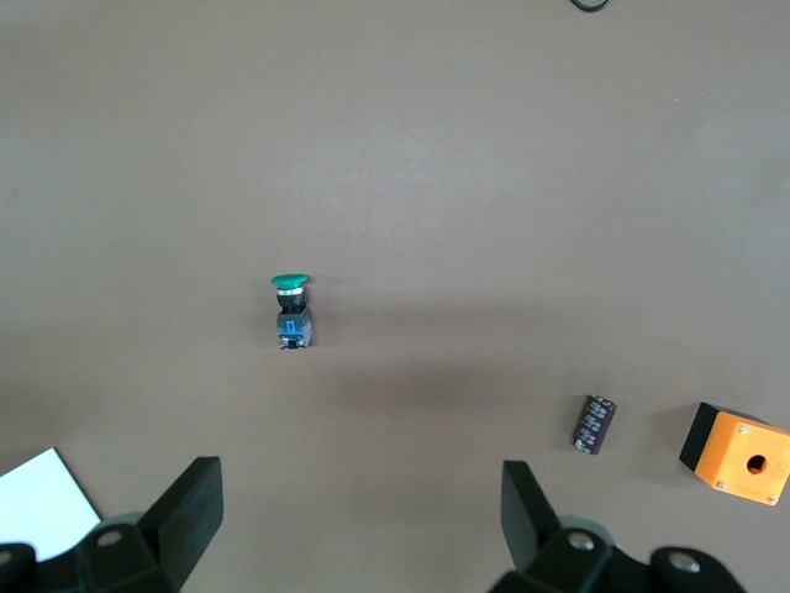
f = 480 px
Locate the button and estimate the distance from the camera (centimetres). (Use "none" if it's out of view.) (293, 313), 51.3 cm
